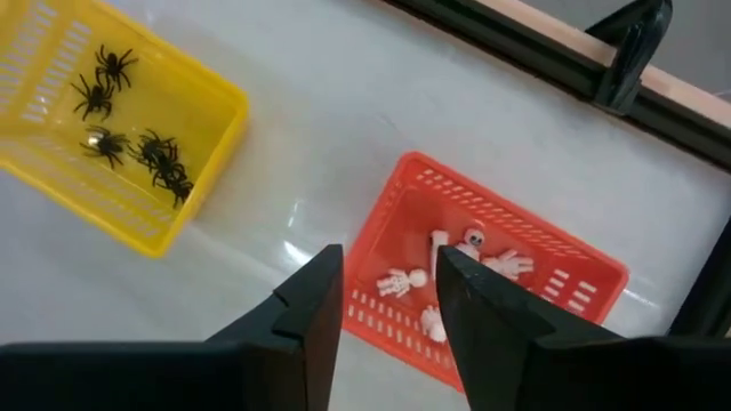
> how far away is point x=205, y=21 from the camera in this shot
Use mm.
265
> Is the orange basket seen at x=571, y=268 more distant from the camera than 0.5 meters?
No.
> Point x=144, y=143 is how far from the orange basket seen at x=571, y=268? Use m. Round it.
0.31
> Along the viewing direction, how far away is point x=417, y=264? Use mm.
271
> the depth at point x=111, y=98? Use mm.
263
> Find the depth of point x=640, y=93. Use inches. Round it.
10
